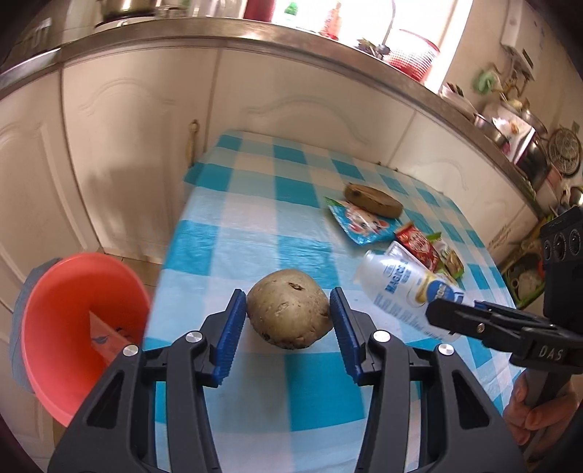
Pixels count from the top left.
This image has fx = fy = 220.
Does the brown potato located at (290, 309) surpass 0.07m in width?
no
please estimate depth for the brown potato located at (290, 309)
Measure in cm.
11.0cm
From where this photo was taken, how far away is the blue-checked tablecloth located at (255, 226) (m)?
0.218m
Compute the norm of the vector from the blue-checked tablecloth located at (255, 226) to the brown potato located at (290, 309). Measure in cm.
12.3cm
